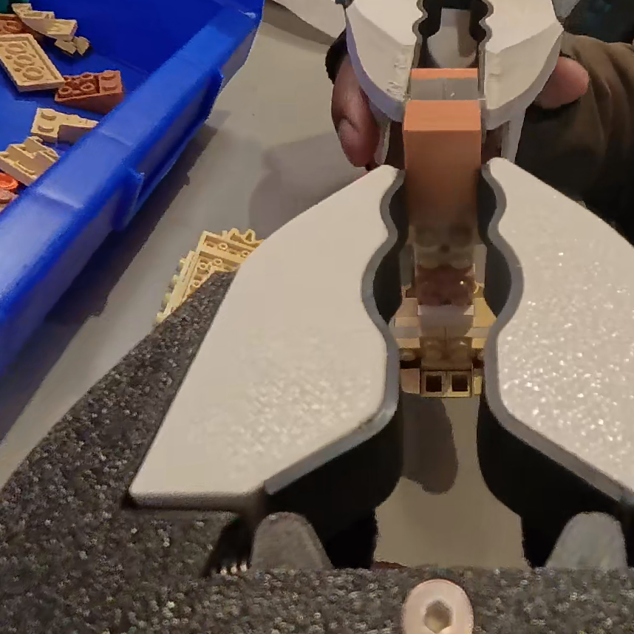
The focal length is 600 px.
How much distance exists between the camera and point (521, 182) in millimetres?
108

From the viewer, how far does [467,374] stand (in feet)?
0.513

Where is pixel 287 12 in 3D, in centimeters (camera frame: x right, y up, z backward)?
(-1.8, 22.3, -41.6)

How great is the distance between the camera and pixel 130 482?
0.074m

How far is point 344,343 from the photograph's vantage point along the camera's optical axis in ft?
0.275

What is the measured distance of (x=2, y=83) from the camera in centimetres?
24.9

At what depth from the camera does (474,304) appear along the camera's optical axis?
0.153 meters

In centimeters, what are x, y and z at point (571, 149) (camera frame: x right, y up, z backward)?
(18.1, 11.8, -37.8)

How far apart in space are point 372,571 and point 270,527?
0.013 m

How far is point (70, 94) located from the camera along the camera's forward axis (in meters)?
0.253

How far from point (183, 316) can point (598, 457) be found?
0.194ft

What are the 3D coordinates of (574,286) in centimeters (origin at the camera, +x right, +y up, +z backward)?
(4.0, 0.5, -8.5)

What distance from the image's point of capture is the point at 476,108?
12.0 cm

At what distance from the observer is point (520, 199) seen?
0.103 meters
